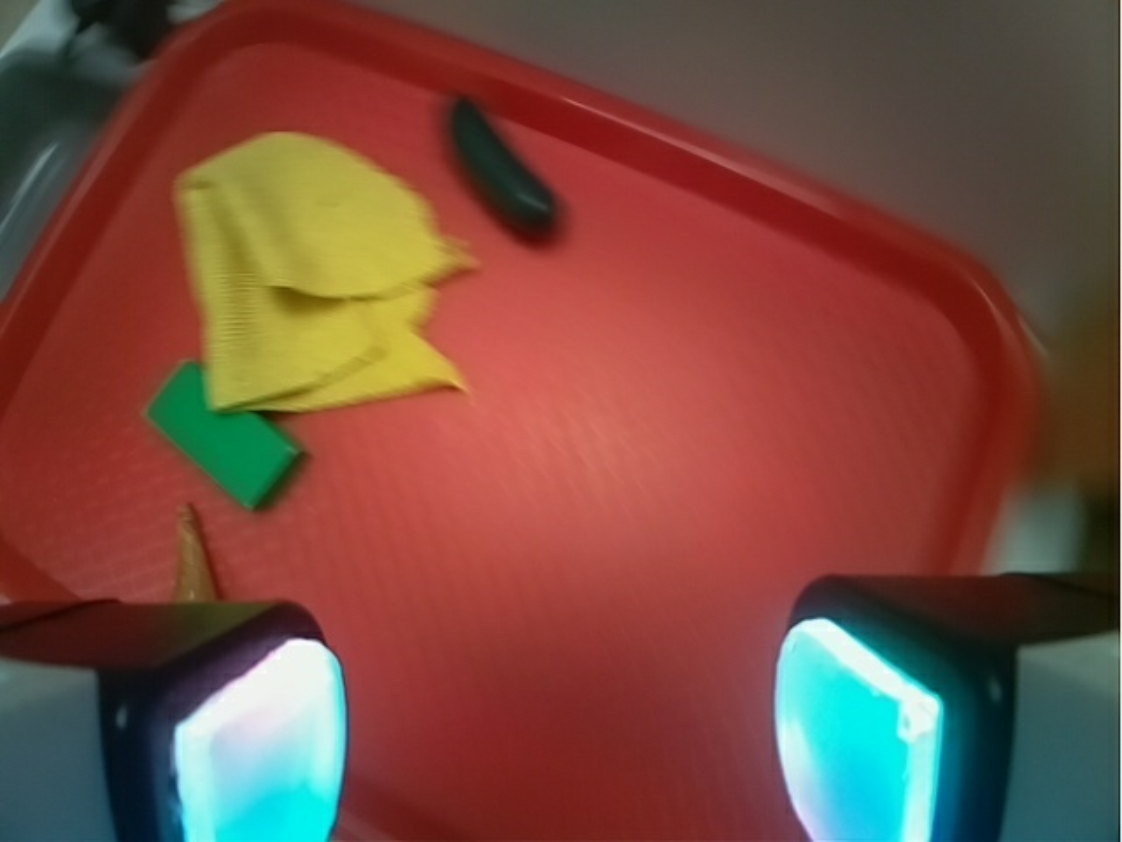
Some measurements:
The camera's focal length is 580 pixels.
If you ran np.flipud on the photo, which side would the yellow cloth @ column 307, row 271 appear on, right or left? Left.
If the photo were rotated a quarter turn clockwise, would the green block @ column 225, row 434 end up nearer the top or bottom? Top.
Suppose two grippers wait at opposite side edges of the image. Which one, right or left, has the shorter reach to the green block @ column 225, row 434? Left.
